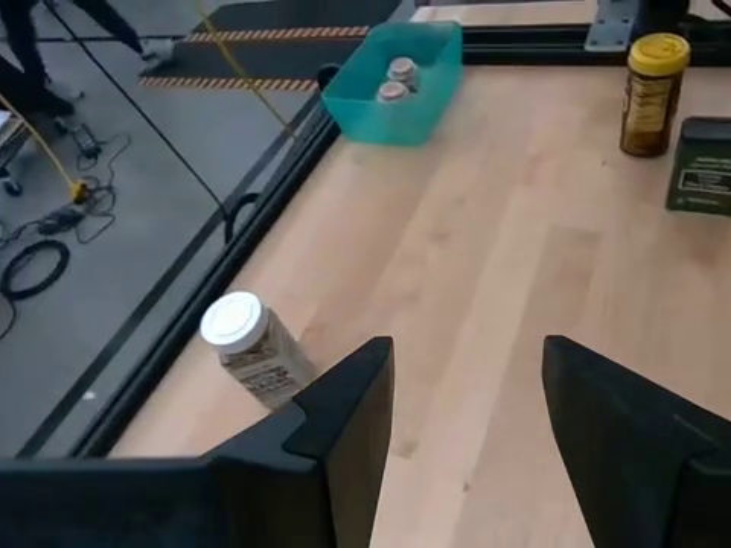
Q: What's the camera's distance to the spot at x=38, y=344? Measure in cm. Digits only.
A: 187.7
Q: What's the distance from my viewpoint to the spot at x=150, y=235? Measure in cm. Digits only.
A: 210.9
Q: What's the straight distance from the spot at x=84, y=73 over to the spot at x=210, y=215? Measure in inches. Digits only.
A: 84.1
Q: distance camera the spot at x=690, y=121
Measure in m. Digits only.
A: 0.379
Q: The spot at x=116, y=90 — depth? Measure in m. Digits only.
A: 3.139
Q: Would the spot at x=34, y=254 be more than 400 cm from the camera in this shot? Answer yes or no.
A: No
